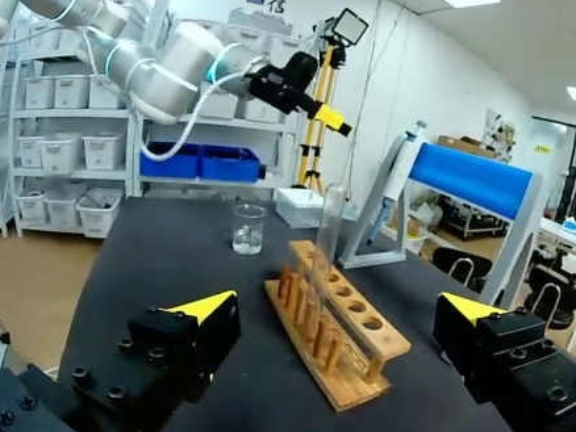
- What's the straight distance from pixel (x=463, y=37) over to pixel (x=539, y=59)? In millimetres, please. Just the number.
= 1141
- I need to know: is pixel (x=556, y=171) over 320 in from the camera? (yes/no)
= no
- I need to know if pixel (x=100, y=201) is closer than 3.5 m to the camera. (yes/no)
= yes
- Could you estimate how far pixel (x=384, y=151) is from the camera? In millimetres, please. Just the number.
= 2914
